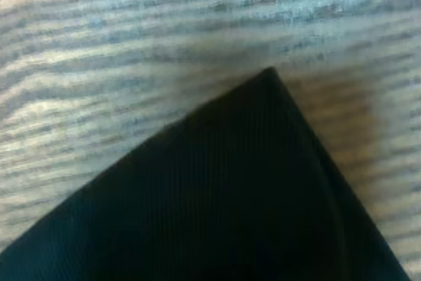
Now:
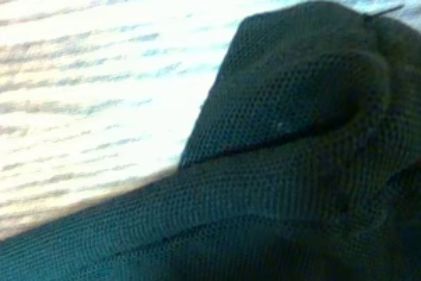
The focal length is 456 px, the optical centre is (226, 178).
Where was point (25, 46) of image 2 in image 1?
out of view
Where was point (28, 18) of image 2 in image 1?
out of view
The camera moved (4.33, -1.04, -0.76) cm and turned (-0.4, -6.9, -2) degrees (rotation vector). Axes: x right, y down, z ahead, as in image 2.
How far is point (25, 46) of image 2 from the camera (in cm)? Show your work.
Same point in image 1: out of view, so can't triangulate
Depth ≈ 10.2 cm
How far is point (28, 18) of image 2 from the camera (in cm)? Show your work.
Same point in image 1: out of view, so can't triangulate
Depth ≈ 10.1 cm
